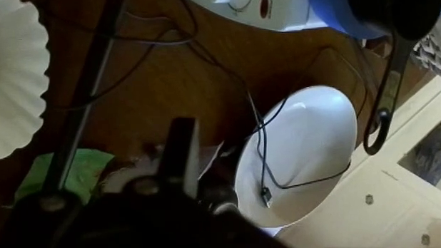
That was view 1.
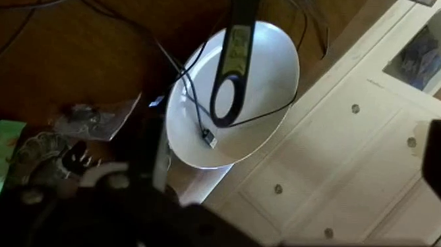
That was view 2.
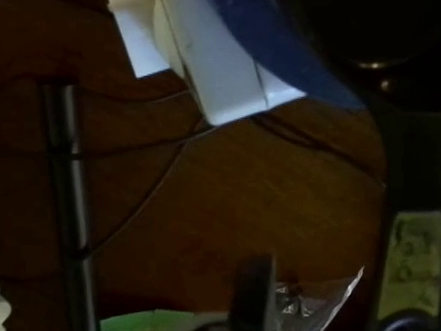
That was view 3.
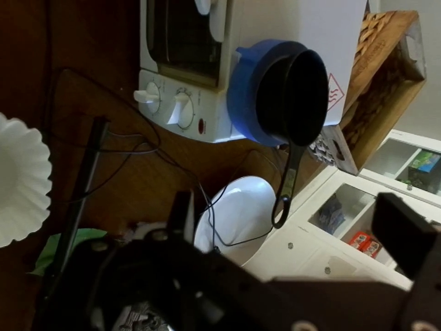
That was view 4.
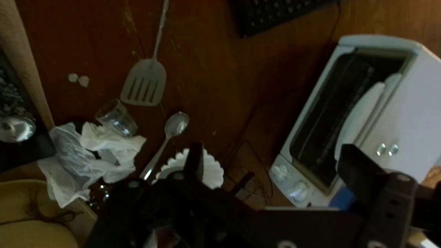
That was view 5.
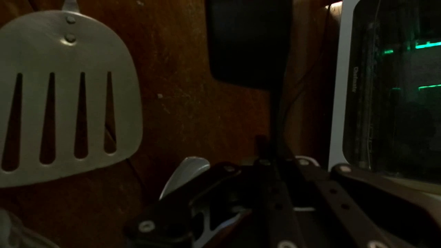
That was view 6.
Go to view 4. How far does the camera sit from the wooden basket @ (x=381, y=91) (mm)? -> It's about 827 millimeters away.
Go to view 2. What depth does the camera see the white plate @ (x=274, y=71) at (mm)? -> Around 685 millimeters.
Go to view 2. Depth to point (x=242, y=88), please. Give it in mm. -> 272 millimeters from the camera.
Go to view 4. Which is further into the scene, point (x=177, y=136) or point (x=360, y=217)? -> Point (x=360, y=217) is deeper.
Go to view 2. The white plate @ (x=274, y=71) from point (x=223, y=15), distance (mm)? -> Somewhere around 129 millimeters.
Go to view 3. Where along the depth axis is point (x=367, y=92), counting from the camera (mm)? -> Approximately 148 millimeters.
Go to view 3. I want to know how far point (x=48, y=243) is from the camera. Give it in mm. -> About 441 millimeters from the camera.
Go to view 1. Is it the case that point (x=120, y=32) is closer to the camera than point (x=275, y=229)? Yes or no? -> Yes
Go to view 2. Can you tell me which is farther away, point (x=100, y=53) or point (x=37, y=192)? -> Probably point (x=100, y=53).
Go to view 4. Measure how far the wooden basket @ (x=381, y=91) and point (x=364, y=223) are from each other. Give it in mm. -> Around 1397 millimeters, point to point.
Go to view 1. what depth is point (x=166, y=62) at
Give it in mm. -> 570 millimeters, roughly.
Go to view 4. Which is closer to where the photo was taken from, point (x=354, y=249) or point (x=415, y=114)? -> That would be point (x=354, y=249).
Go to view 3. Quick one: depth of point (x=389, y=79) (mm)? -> Close to 165 millimeters.
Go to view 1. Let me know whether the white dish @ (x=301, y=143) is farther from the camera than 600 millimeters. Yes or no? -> Yes
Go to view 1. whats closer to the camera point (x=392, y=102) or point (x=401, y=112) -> It's point (x=392, y=102).
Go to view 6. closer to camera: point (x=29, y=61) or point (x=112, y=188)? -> Point (x=29, y=61) sits closer.
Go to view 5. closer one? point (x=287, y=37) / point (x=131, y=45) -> It's point (x=131, y=45).
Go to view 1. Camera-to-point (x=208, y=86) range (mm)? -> About 618 millimeters from the camera.
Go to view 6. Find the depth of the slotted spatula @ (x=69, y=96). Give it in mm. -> The slotted spatula @ (x=69, y=96) sits about 126 millimeters away.
